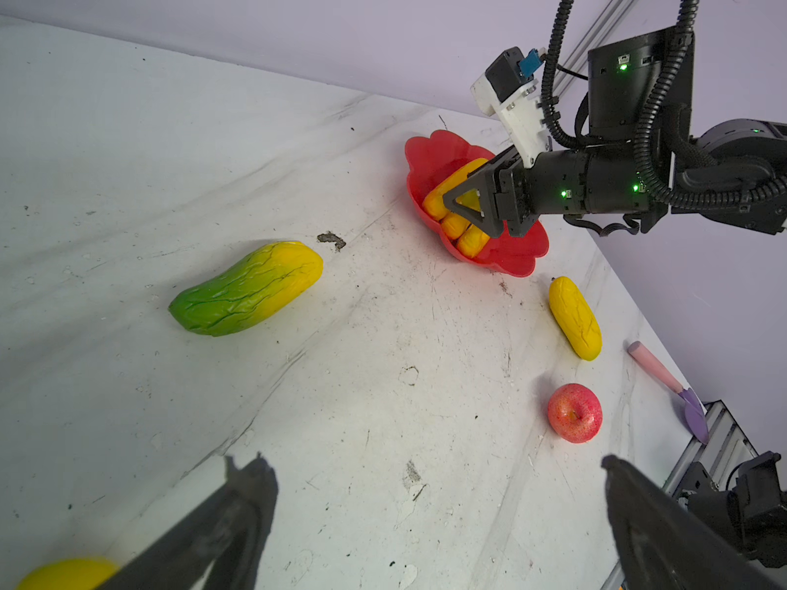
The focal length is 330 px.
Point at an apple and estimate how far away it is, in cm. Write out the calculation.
Pixel: (574, 410)
Endpoints: (556, 432), (594, 393)
Size in pixels = sqrt((594 - 556)^2 + (432 - 393)^2) = 54 px
Physical size ≈ 6.1 cm
Distance from the camera = focal length * physical size / size in pixels = 330 * 6.1 / 54 = 37.3 cm
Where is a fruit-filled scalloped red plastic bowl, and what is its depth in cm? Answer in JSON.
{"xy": [436, 154], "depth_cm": 51.3}
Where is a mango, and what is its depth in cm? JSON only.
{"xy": [223, 306], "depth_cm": 25.7}
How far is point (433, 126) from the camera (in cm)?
61.6
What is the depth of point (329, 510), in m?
0.260
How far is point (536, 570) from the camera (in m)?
0.318
